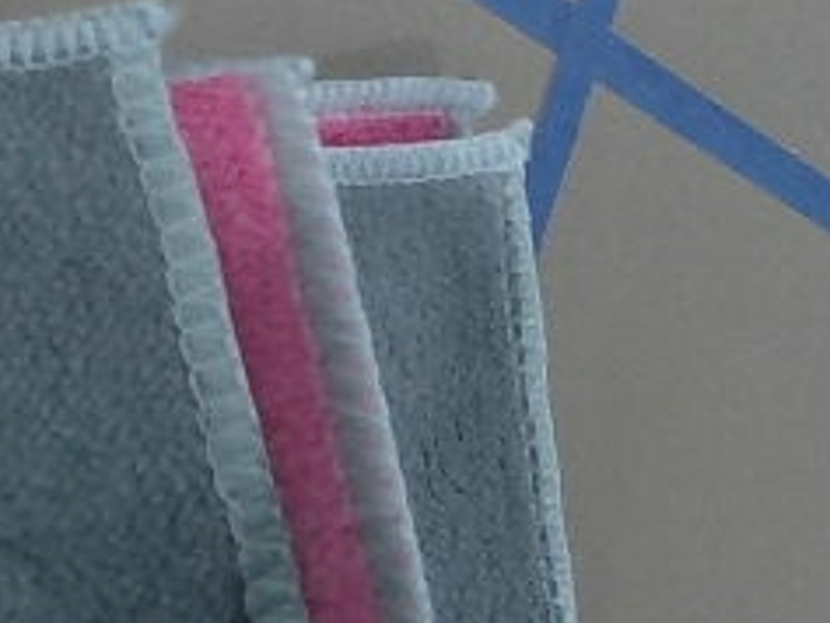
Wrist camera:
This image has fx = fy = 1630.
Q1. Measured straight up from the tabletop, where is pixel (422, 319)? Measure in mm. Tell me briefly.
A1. It's 28 millimeters up.

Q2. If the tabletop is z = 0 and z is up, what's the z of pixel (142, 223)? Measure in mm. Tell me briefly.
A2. It's 39 millimeters up.

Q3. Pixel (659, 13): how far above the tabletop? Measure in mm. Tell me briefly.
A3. It's 0 millimeters up.

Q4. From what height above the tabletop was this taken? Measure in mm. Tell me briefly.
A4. It's 219 millimeters up.

